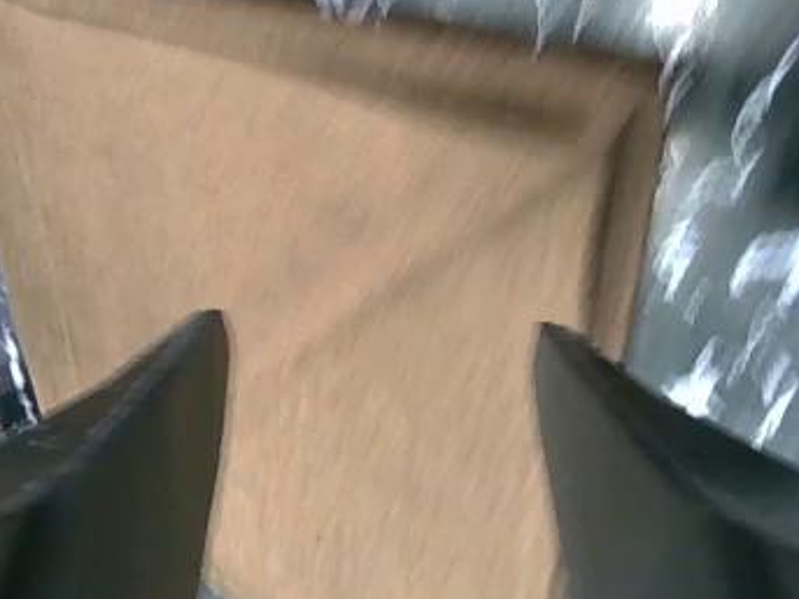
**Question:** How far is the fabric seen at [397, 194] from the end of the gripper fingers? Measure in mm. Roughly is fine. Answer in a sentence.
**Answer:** It measures 67 millimetres.

